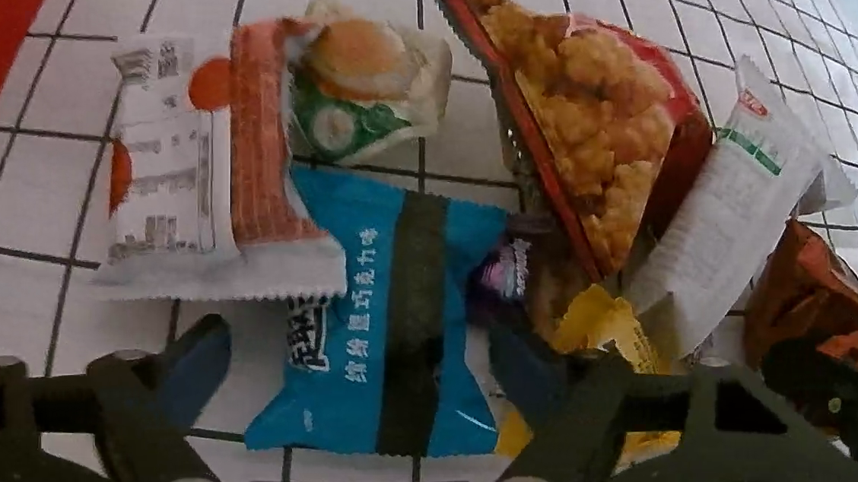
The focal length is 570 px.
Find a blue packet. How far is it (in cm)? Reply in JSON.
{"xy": [380, 377], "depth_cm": 13.3}
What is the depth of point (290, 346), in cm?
13.7
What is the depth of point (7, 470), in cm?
5.6
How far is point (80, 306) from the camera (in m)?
0.155
